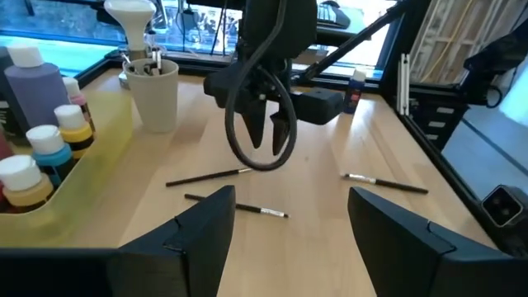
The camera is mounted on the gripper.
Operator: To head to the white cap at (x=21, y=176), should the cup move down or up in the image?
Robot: Down
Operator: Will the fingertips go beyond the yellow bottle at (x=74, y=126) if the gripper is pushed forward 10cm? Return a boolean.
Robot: False
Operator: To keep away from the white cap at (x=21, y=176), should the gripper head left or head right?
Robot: Right
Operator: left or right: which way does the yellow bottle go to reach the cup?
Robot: Right
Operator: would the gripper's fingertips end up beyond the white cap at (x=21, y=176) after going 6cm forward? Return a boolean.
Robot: False
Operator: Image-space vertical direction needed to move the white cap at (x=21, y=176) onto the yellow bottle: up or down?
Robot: Up
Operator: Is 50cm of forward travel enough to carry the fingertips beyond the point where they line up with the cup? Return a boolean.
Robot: True
